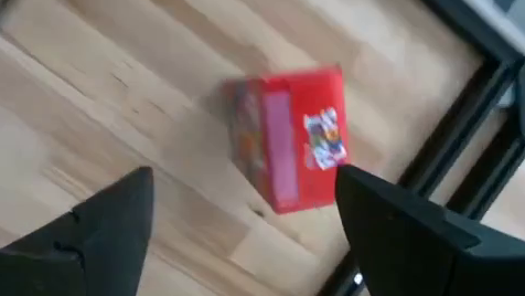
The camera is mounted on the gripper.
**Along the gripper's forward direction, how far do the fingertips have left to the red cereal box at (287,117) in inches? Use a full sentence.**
The axial distance from the jaws to the red cereal box is 2.8 in.

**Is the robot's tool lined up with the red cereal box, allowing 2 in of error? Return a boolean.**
True

